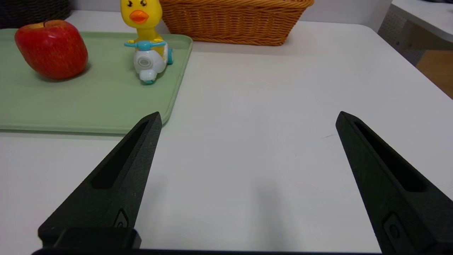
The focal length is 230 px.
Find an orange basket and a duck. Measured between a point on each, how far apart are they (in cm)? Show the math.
Orange basket: pixel (255, 22), depth ≈ 40.6 cm
Duck: pixel (140, 11), depth ≈ 28.0 cm
Offset across the image ≈ 16.2 cm
Depth offset = 40.6 - 28.0 = 12.6 cm
Straight-line distance = sqrt(offset across the image^2 + depth offset^2) = sqrt(16.2^2 + 12.6^2) = 20.5 cm
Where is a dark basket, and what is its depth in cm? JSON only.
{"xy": [22, 12], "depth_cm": 44.4}
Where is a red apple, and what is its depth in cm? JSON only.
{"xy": [49, 41], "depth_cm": 29.4}
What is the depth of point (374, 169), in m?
0.082
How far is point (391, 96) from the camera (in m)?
0.334
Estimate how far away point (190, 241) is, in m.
0.178
